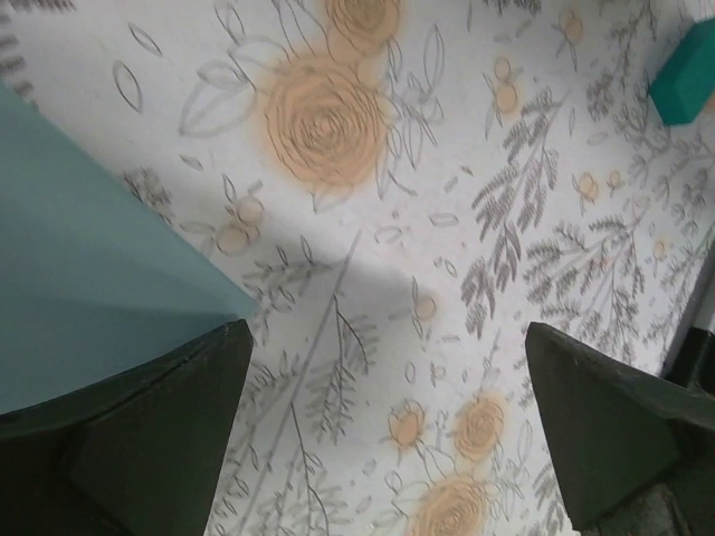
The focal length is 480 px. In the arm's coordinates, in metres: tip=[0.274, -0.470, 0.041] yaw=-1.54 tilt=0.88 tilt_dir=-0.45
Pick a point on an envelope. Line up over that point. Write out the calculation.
Envelope: at (63, 287)
Where the gripper would land: (348, 318)
Error right in the picture: about -0.084 m
Error up in the picture: about 0.018 m
Picture right, in the arm's axes = (cos(yaw), sin(yaw)) = (cos(-1.54), sin(-1.54)) = (0.031, -1.000)
Picture up, in the arm's axes = (-sin(yaw), cos(yaw)) = (1.000, 0.031)
Move = error right * picture right + error up * picture up = -0.084 * (0.031, -1.000) + 0.018 * (1.000, 0.031) = (0.015, 0.085) m
Goal = tip + move = (0.274, -0.470) + (0.015, 0.085) = (0.289, -0.385) m
Distance to move = sqrt(0.015^2 + 0.085^2) = 0.086 m
Lined up to begin with (within 0.02 m)? 0.086 >= 0.02, so no
